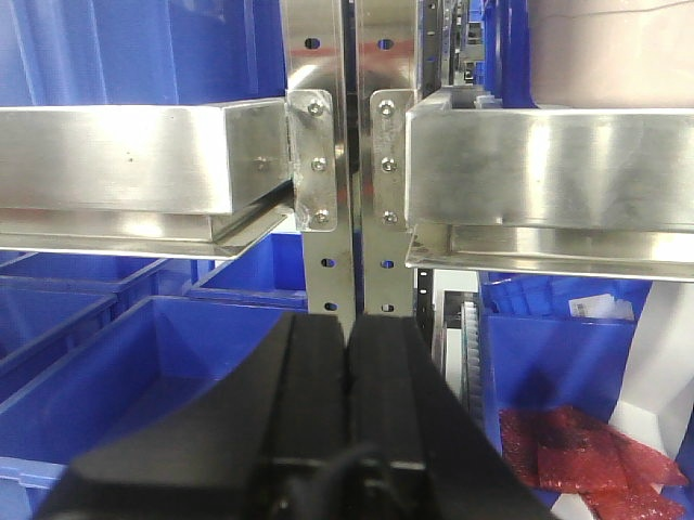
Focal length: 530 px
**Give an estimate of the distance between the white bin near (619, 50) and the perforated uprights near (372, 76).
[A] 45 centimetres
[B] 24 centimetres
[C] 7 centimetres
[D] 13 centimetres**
B

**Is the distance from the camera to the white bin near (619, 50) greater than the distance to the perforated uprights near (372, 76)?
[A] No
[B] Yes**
B

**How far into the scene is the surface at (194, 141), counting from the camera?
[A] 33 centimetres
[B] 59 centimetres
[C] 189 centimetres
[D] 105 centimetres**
A

